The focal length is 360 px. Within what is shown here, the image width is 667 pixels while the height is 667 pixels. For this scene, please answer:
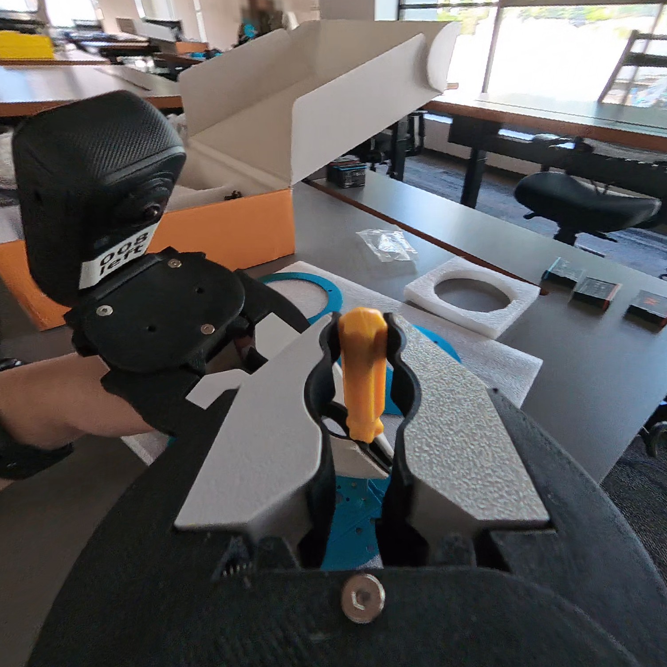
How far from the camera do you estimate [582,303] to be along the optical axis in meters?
0.397

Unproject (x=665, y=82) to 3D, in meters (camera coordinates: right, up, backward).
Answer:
(1.379, 1.035, -1.381)

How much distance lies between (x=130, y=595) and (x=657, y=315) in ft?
1.635

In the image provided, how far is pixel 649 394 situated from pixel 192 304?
1.207 feet

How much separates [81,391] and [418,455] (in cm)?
19.1

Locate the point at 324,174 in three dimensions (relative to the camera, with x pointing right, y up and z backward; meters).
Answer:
(-0.009, 0.348, -0.809)

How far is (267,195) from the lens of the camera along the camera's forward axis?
43.4 cm

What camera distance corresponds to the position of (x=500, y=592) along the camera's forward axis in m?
0.047

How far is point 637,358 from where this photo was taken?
12.63 inches

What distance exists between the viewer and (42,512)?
23.0cm

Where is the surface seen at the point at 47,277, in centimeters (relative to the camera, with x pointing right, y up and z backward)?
(-11.8, 2.3, -16.5)

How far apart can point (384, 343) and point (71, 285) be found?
0.438 feet

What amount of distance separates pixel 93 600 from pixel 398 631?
1.80 inches

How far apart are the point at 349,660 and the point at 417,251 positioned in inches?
19.81

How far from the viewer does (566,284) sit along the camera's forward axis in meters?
0.427

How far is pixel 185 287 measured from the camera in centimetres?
18.9

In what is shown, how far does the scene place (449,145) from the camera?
11.655 feet

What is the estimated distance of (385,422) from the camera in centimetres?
27.1
